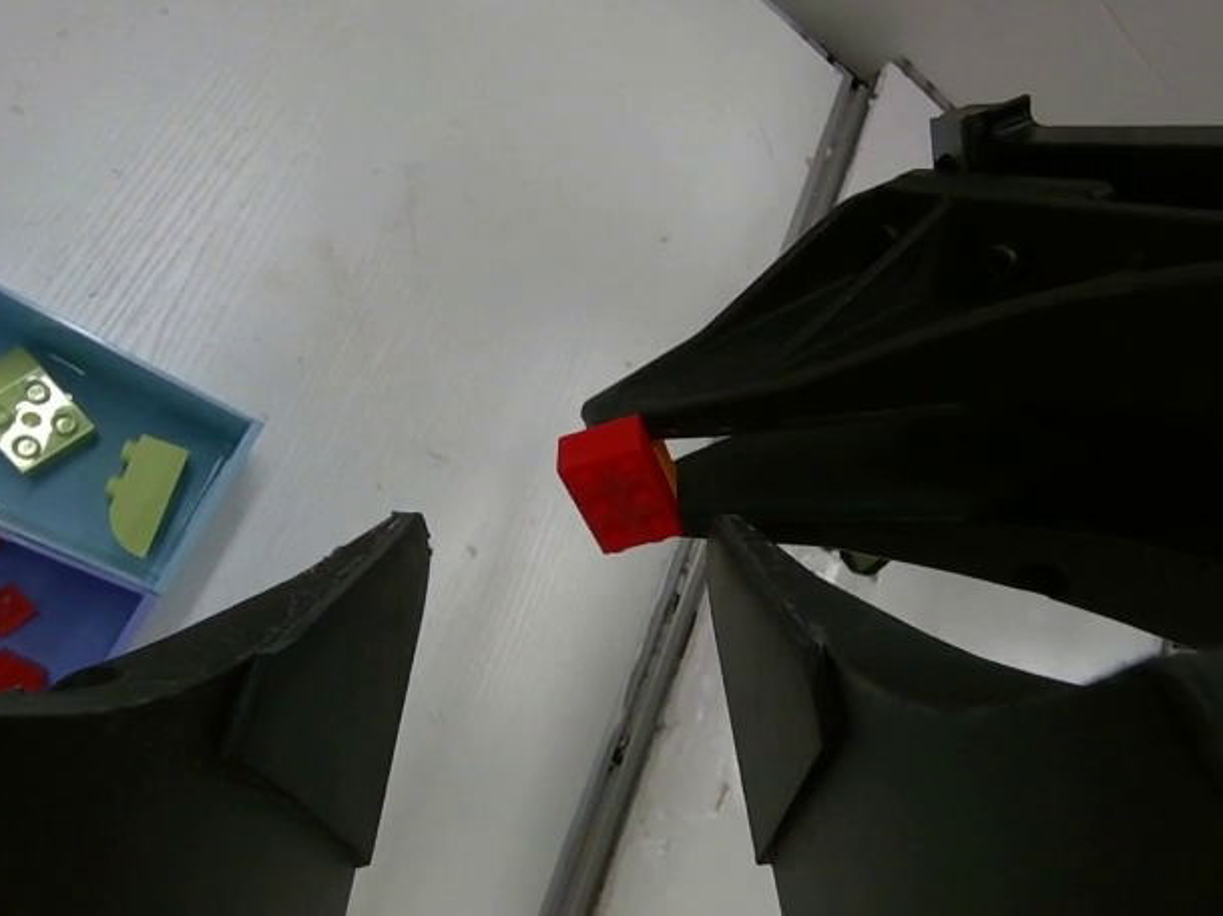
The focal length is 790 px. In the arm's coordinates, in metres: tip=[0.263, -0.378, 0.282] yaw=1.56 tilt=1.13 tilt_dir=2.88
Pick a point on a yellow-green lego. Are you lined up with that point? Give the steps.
Yellow-green lego: at (9, 398)
Going straight down, the gripper lands at: (327, 568)
Error right in the image ≈ -0.131 m
Error up in the image ≈ 0.065 m
Image right, in the arm's axes = (cos(yaw), sin(yaw)) = (cos(1.56), sin(1.56)) = (0.011, 1.000)
Image up, in the arm's axes = (-sin(yaw), cos(yaw)) = (-1.000, 0.011)
Move = error right · image right + error up · image up = -0.131 · (0.011, 1.000) + 0.065 · (-1.000, 0.011) = (-0.066, -0.130) m
Goal = tip + move = (0.263, -0.378) + (-0.066, -0.130) = (0.197, -0.508) m
Length of the move = √((-0.066)² + (-0.130)²) = 0.146 m
Lined up (within 0.02 m)? 0.146 ≥ 0.02, so no
